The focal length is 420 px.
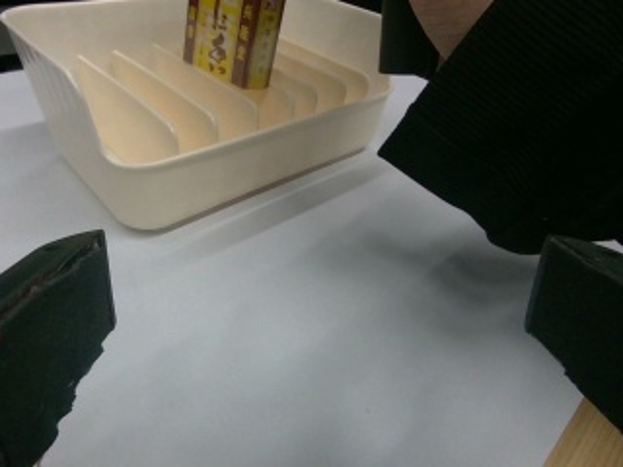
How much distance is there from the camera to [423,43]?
0.191 metres

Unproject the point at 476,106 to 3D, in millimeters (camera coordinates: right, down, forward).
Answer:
(59, -46, 157)

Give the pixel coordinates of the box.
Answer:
[232, 37]

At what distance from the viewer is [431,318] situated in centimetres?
22.1

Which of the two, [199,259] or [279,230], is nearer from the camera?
[199,259]

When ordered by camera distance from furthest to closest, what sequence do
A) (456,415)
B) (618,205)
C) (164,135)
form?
(164,135) → (456,415) → (618,205)

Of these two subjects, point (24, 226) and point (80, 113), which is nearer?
point (80, 113)

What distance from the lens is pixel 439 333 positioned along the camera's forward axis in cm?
21.3

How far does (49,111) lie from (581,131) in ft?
0.871

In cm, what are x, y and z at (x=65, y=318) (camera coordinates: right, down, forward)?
(-4.0, 1.4, 6.6)

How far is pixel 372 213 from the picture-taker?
0.284 meters

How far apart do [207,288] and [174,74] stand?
0.530ft

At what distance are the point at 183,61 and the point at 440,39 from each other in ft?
0.628

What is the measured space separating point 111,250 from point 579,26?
225 millimetres

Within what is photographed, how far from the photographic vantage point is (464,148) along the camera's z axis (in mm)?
165

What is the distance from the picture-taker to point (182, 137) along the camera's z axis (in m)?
0.244

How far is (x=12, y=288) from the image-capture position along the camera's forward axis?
0.058 metres

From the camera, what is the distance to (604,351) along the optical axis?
0.074 meters

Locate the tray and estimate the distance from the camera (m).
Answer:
(189,183), 0.225 m
